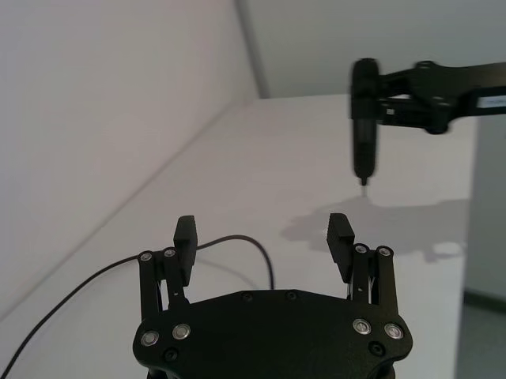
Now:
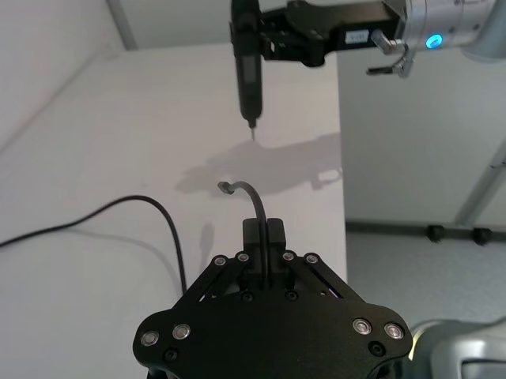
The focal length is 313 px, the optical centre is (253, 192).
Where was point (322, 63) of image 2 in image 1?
[446, 130]
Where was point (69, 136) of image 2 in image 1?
[200, 172]
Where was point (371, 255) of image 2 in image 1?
out of view
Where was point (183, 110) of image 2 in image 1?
[300, 158]
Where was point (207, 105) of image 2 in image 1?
[324, 155]
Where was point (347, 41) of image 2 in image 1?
[481, 106]
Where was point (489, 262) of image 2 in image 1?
out of view
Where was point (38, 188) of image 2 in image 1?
[170, 214]
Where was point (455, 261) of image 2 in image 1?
out of view
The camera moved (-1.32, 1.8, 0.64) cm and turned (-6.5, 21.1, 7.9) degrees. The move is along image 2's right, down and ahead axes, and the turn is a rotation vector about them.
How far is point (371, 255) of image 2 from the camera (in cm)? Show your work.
Match in image 1: out of view, so can't triangulate
Estimated depth ≈ 123.3 cm
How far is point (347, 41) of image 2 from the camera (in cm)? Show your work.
Match in image 1: (481, 106)
Lens distortion: small
Corrected for the turn = (481, 106) rotated by (6.5, -21.1, -7.9) degrees = (328, 64)
Shift in y = 64 - 41 = 23 px
Pixels from centre = 64 - 192 = -128 px
Depth = (focal length * move down - pixels from centre * move ahead) / shift = (313 * 1.8 - (-128) * 0.64) / 23 = (563.4 - (-81.92)) / 23 = 645.32 / 23 = 28.1 cm
